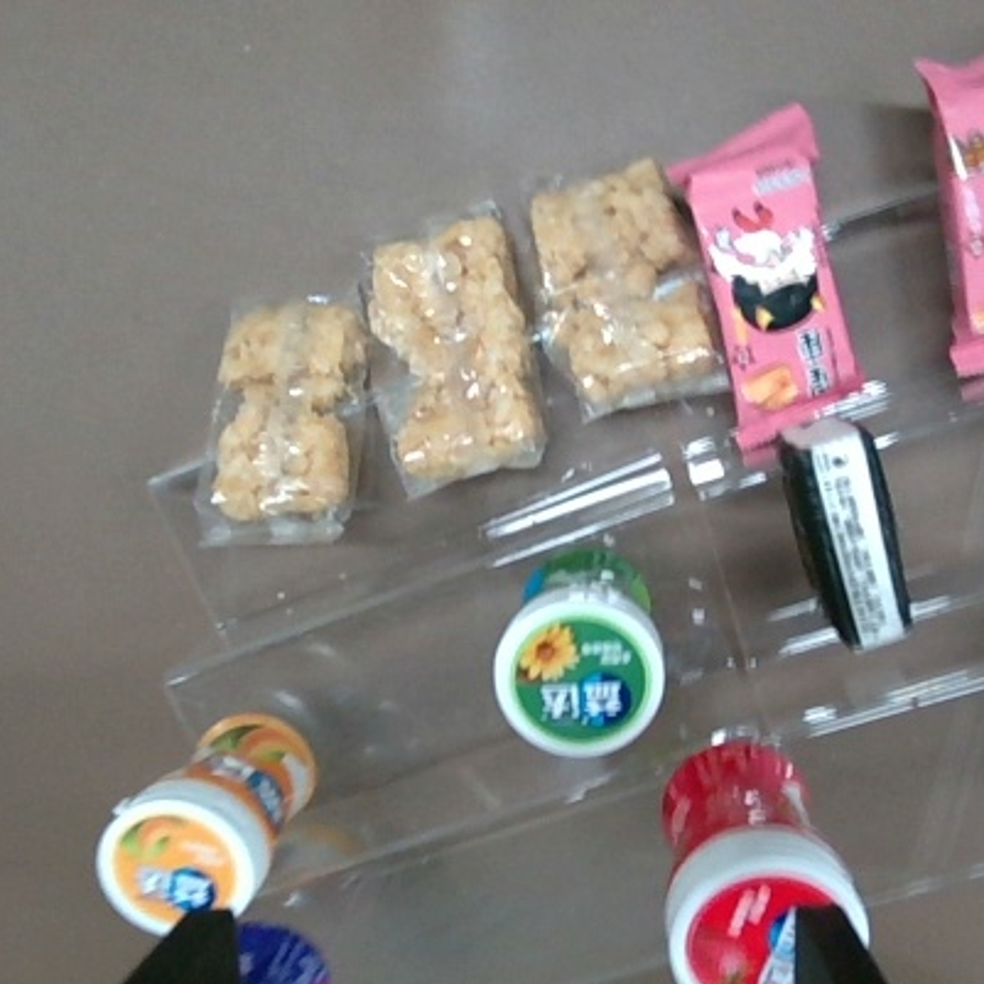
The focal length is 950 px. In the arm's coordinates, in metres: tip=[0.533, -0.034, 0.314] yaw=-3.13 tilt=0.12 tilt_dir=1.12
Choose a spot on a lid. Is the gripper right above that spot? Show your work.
Lid: at (577, 663)
Going straight down, the gripper lands at: (581, 644)
Gap right in the picture ~ -0.002 m
Gap up in the picture ~ -0.007 m
Picture right, in the arm's axes = (cos(yaw), sin(yaw)) = (cos(-3.13), sin(-3.13)) = (-1.000, -0.012)
Picture up, in the arm's axes = (-sin(yaw), cos(yaw)) = (0.012, -1.000)
Move = gap right * picture right + gap up * picture up = -0.002 * (-1.000, -0.012) + (-0.007) * (0.012, -1.000) = (0.002, 0.007) m
Target = tip + move = (0.533, -0.034) + (0.002, 0.007) = (0.535, -0.027) m
Distance to move = sqrt(0.002**2 + 0.007**2) = 0.007 m
Lined up (within 0.02 m)? 0.007 < 0.02, so yes
